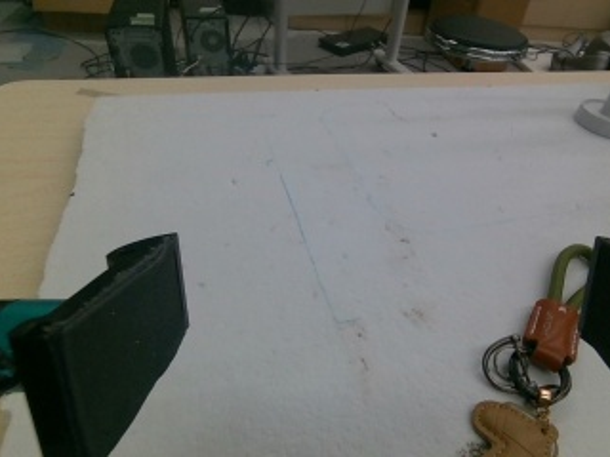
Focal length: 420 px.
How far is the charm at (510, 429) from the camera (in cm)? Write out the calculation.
Physical size ≈ 3.4 cm
Endpoints: (475, 429), (555, 429)
Size in the image = 555 − 475 = 80 px
Depth = focal length × physical size / size in the image = 420 × 3.4 / 80 = 17.9 cm
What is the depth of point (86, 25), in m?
2.067
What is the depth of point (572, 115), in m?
0.428
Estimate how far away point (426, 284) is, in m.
0.235
